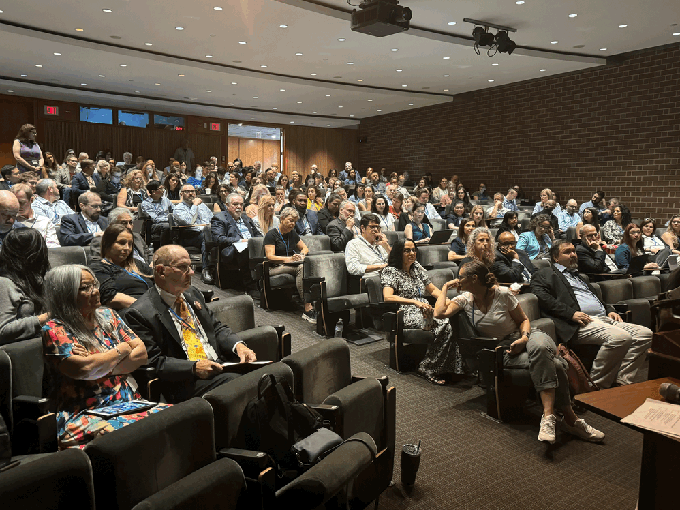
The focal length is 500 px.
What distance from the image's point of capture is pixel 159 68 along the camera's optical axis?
34.3 ft

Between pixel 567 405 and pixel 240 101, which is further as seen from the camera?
pixel 240 101

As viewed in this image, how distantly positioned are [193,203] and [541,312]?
510 cm

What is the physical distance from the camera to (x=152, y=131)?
15.3 m

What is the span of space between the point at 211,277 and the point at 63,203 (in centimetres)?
182

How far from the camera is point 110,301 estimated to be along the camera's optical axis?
2804 millimetres

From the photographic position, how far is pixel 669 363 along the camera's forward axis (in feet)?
6.20

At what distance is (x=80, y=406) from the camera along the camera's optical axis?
191cm

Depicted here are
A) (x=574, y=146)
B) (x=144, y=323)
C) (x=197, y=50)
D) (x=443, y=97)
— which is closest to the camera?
(x=144, y=323)

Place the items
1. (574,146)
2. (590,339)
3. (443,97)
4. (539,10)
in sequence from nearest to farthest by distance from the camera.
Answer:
(590,339)
(539,10)
(574,146)
(443,97)

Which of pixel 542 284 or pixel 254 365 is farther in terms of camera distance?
pixel 542 284

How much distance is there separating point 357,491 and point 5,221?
2832 mm

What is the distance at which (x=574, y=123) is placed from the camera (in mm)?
11338

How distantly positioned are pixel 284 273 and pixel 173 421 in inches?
143

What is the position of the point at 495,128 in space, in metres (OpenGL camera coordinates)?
(4.06, 3.32, -13.18)

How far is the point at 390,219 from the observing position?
7500 mm

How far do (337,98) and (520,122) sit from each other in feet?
16.1

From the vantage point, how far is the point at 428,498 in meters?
2.33

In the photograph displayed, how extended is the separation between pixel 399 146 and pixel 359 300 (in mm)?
12714

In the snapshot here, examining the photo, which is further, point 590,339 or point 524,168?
point 524,168

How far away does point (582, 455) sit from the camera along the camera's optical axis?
2.77 m

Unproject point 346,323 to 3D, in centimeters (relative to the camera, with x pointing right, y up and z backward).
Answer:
(6, -64, -472)

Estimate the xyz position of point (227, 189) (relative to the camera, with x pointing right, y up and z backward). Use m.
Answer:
(-1.93, 1.12, -8.52)
